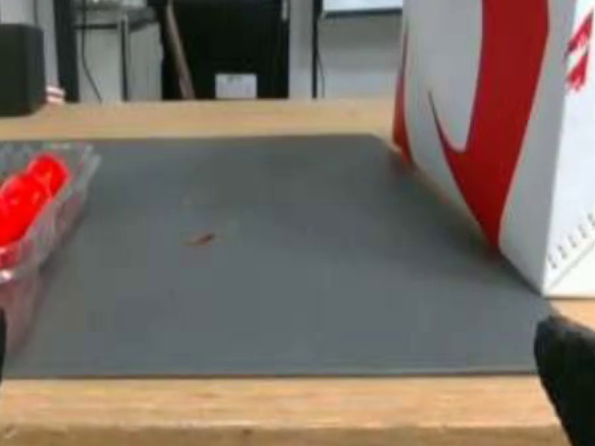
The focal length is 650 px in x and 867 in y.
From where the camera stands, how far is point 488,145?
33.7 centimetres

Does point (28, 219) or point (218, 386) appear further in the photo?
point (28, 219)

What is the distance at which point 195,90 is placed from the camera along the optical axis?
2758 mm

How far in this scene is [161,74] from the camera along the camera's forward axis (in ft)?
8.756

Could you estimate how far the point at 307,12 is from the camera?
9.001 ft

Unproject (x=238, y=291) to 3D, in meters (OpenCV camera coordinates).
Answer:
(-0.027, 0.023, 0.282)

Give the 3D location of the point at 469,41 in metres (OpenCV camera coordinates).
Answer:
(0.088, -0.070, 0.356)

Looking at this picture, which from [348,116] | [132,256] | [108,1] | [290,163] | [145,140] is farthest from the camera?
[108,1]

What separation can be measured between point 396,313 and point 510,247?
77 millimetres

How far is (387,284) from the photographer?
292 mm

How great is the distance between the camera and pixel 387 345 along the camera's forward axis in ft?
0.785

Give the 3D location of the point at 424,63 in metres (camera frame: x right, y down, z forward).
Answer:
(0.077, -0.074, 0.425)

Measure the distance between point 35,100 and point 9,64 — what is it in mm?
56

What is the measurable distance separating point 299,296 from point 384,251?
0.069 metres

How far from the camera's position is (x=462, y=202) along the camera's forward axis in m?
0.374

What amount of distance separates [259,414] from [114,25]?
1740 millimetres

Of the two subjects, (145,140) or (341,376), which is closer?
(341,376)

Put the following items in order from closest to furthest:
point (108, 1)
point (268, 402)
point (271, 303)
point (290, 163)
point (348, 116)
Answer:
1. point (268, 402)
2. point (271, 303)
3. point (290, 163)
4. point (348, 116)
5. point (108, 1)

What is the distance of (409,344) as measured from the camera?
0.240m

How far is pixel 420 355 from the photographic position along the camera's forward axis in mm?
234

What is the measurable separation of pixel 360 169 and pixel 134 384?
0.308 meters

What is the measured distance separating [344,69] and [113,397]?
8.864 feet

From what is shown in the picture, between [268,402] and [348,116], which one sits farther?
[348,116]
